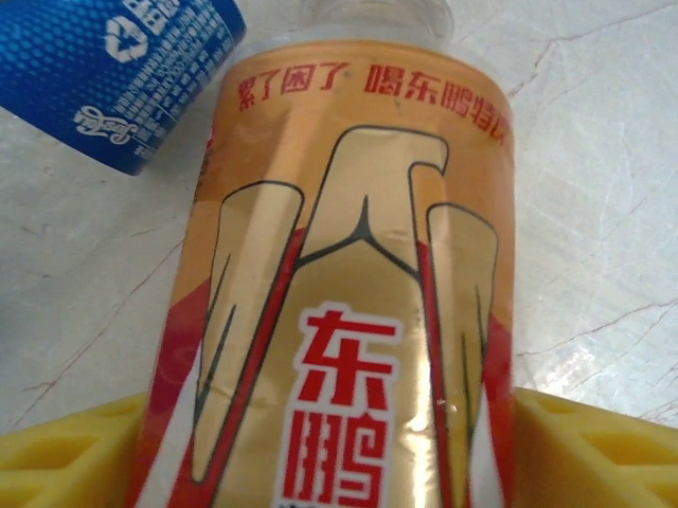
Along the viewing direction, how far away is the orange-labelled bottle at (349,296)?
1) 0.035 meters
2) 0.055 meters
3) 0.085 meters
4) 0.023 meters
2
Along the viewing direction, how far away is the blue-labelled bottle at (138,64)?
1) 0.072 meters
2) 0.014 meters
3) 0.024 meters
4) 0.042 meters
1
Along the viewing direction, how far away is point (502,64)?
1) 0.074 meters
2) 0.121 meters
2
